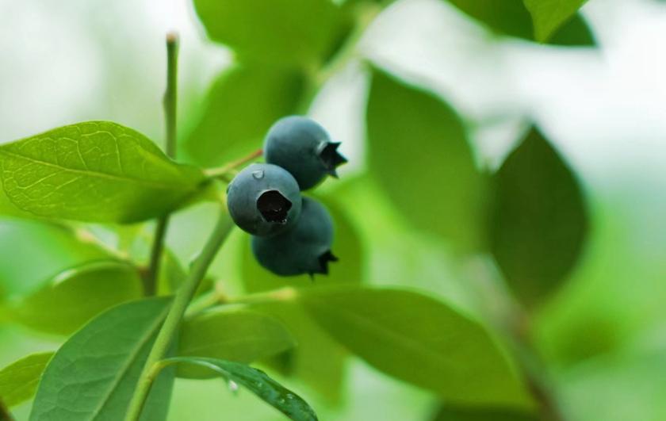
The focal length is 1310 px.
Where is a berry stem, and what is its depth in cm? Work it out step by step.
Location: (170, 151)
Edges: (153, 294), (174, 32)
Size in pixels = sqrt((174 - 153)^2 + (294 - 32)^2) = 263 px
Real size: about 4.1 cm
Depth = focal length * real size / size in pixels = 1310 * 4.1 / 263 = 20.4 cm
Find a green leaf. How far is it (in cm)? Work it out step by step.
Location: (419, 342)
Edges: (302, 292), (527, 398)
Size in pixels = sqrt((527 - 302)^2 + (398 - 292)^2) = 249 px
Real size: about 4.4 cm
Depth = focal length * real size / size in pixels = 1310 * 4.4 / 249 = 23.1 cm
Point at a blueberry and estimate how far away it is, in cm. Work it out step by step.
Location: (299, 244)
Edges: (265, 267), (332, 221)
Size in pixels = sqrt((332 - 265)^2 + (267 - 221)^2) = 81 px
Real size: about 1.3 cm
Depth = focal length * real size / size in pixels = 1310 * 1.3 / 81 = 21.0 cm
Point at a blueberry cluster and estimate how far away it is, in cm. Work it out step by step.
Location: (282, 200)
Edges: (282, 274), (293, 116)
Size in pixels = sqrt((293 - 282)^2 + (274 - 116)^2) = 158 px
Real size: about 2.4 cm
Depth = focal length * real size / size in pixels = 1310 * 2.4 / 158 = 19.9 cm
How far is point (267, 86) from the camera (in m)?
0.294
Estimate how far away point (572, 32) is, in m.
0.259
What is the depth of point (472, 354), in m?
0.231
